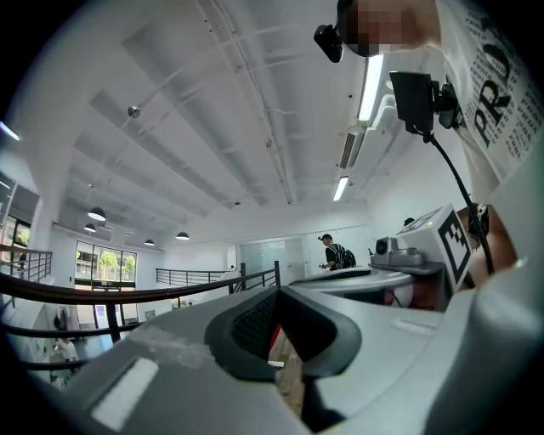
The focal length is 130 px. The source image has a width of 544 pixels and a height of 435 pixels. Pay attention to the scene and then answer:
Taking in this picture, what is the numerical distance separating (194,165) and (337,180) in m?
4.038

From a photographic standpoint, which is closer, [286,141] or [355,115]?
[355,115]

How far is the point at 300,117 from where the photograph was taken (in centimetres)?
182.7

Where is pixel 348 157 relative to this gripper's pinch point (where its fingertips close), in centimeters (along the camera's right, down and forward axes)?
(124.2, -113.6, 179.9)

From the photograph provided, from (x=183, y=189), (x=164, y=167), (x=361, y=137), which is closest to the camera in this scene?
(x=361, y=137)

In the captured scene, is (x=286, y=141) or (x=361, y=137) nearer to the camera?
(x=361, y=137)

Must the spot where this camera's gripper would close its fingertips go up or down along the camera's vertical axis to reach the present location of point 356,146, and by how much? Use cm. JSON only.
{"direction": "up", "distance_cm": 122.3}

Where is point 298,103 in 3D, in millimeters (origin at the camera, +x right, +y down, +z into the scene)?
(364, -1832, 1574)

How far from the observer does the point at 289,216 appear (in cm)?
474.1

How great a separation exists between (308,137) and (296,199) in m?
2.471

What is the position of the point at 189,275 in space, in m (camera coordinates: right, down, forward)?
(-4.006, 2.581, 5.038)

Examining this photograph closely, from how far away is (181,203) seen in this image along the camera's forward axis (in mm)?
4183

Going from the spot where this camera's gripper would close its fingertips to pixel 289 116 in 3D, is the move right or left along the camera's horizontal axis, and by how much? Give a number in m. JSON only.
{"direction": "right", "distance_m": 0.229}

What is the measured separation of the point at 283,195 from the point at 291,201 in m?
0.356

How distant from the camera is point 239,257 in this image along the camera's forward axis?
21.443 feet

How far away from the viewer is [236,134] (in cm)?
220.8

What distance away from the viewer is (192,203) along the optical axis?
4622 millimetres

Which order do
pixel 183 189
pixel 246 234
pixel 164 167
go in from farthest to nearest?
pixel 246 234 → pixel 183 189 → pixel 164 167

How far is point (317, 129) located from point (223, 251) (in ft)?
16.842

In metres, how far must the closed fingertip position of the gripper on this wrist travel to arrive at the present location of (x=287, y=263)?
6.340

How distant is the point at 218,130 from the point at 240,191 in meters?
2.333

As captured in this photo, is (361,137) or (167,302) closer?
(361,137)

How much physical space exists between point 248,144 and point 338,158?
209.1 centimetres

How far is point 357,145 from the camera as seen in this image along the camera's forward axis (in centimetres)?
164.8

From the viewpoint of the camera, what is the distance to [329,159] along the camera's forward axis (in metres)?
2.758

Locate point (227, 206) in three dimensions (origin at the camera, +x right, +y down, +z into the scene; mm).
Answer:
(-1941, -544, 4989)

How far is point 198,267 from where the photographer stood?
5.079 meters
